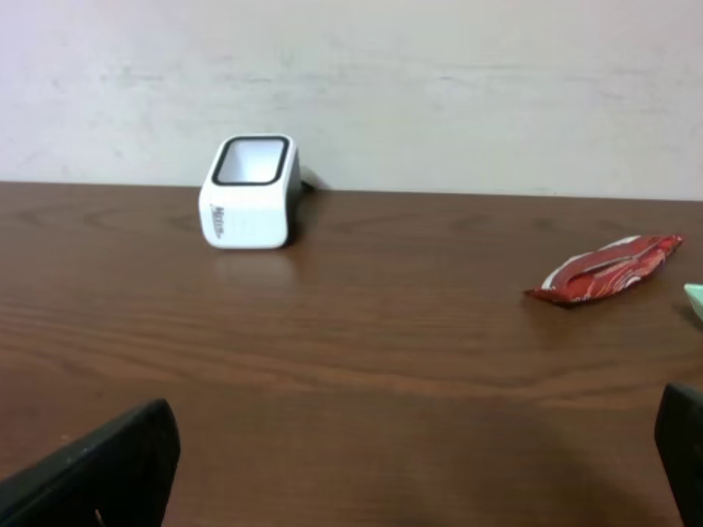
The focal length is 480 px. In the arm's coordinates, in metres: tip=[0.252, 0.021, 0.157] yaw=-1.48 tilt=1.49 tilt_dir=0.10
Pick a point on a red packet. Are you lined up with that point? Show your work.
Red packet: at (598, 273)
Going straight down, the gripper lands: below the image
Gap right in the image ≈ 0.157 m
Gap up in the image ≈ 0.284 m
Image right, in the arm's axes = (cos(yaw), sin(yaw)) = (cos(-1.48), sin(-1.48)) = (0.091, -0.996)
Image up, in the arm's axes = (-sin(yaw), cos(yaw)) = (0.996, 0.091)
Move = gap right * image right + gap up * image up = 0.157 * (0.091, -0.996) + 0.284 * (0.996, 0.091) = (0.297, -0.131) m
Goal = tip + move = (0.252, 0.021) + (0.297, -0.131) = (0.549, -0.110) m
Distance to move = sqrt(0.297^2 + (-0.131)^2) = 0.325 m
Lined up (within 0.02 m)? 0.325 >= 0.02, so no
